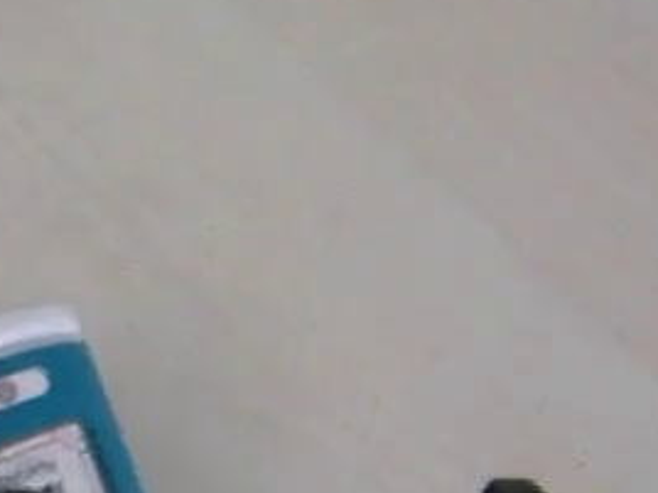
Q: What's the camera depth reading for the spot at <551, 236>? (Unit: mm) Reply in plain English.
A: About 228 mm from the camera.
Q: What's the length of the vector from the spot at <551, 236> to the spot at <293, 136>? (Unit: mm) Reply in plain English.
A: approx 52 mm
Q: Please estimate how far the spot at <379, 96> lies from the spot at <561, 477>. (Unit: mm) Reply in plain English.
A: Estimated: 77 mm.
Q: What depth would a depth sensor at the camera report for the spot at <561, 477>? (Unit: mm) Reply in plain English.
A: Maybe 213 mm.
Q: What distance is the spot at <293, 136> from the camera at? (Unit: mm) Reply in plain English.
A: 223 mm from the camera.
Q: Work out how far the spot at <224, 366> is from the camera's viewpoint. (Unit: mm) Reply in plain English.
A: 205 mm, roughly.
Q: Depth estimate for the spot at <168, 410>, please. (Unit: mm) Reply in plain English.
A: Approximately 201 mm.
